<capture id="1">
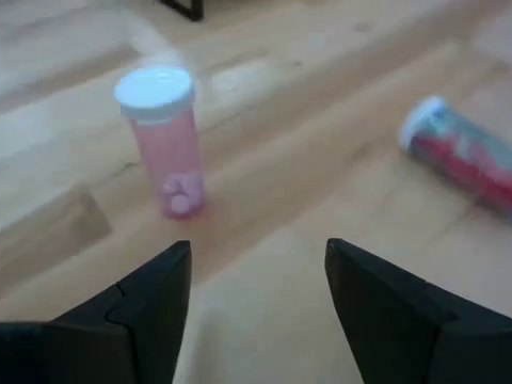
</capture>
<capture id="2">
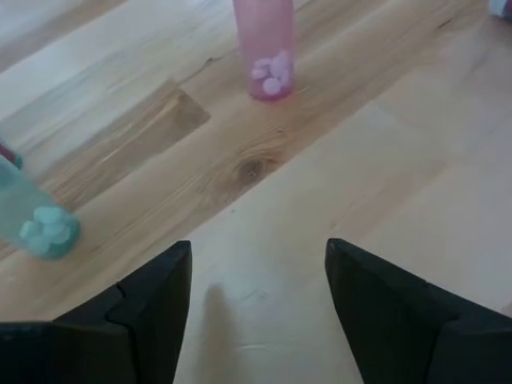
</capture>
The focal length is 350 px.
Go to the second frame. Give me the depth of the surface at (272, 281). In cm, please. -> 12.4 cm
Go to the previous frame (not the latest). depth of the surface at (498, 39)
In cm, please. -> 25.9 cm
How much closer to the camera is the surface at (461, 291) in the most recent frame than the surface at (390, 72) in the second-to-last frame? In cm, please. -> 11.6 cm
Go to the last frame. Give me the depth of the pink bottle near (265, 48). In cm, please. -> 14.4 cm
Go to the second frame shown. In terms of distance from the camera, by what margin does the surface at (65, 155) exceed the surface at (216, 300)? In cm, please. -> 4.3 cm
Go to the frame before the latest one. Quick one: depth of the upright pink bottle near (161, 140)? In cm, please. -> 11.7 cm
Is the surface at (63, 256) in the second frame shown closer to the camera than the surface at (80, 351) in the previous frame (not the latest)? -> no
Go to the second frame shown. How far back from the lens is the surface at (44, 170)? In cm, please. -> 16.1 cm
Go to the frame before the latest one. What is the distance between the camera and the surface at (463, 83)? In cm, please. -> 22.4 cm
